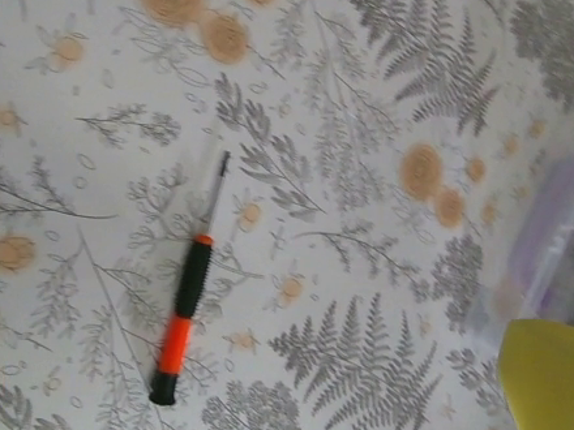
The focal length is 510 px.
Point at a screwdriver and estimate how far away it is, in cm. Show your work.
Position in the image: (198, 257)
Edges: (160, 404), (224, 152)
Apparent size = √((224 - 160)² + (404 - 152)²) = 260 px
Real size ≈ 14.4 cm
Distance = focal length × real size / apparent size = 510 × 14.4 / 260 = 28.2 cm
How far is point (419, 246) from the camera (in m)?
0.37
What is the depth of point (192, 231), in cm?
29.3
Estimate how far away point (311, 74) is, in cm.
32.3
